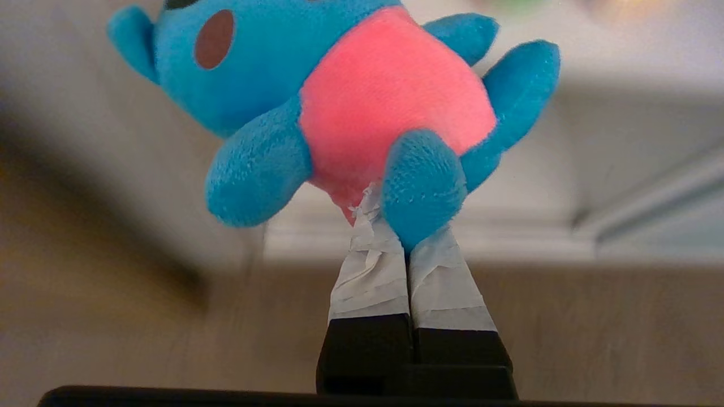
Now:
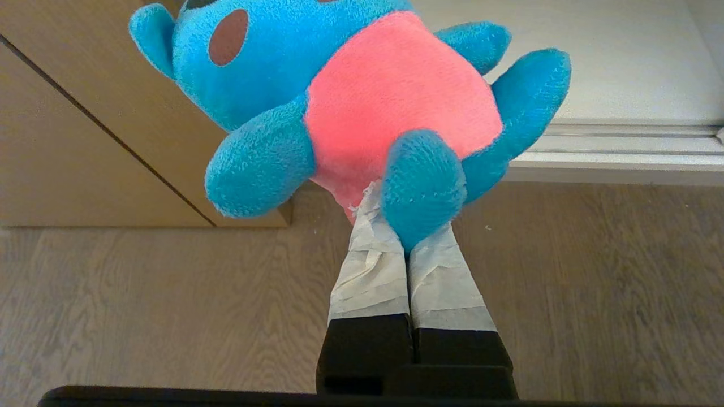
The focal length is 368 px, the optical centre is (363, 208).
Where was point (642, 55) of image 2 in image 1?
[524, 151]
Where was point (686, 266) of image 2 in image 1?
[551, 338]
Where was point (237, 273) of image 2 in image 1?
[150, 372]
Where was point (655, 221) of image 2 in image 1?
[531, 298]
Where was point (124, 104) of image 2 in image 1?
[19, 281]
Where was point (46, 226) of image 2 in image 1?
out of view
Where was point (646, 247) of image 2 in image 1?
[523, 322]
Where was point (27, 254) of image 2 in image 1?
out of view
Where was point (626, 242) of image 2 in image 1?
[509, 318]
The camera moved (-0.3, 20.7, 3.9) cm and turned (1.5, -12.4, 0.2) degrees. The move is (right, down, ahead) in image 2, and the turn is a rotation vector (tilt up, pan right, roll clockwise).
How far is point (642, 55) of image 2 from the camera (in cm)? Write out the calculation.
In image 1: (524, 151)
Lens distortion: small
Corrected for the turn = (524, 151) rotated by (-1.5, 12.4, -0.2) degrees = (629, 153)
Parallax in y = 153 - 55 = 98 px
Pixels from centre = 153 - 208 = -55 px
Depth = (focal length · move down - pixels from centre · move ahead) / parallax = (368 · 20.7 - (-55) · 3.9) / 98 = (7617.6 - (-214.5)) / 98 = 7832.1 / 98 = 79.9 cm
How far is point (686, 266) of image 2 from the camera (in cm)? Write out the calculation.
In image 1: (551, 338)
Lens distortion: small
Corrected for the turn = (551, 338) rotated by (-1.5, 12.4, -0.2) degrees = (669, 369)
Parallax in y = 369 - 266 = 103 px
Pixels from centre = 369 - 208 = 161 px
Depth = (focal length · move down - pixels from centre · move ahead) / parallax = (368 · 20.7 - 161 · 3.9) / 103 = (7617.6 - 627.9) / 103 = 6989.7 / 103 = 67.9 cm
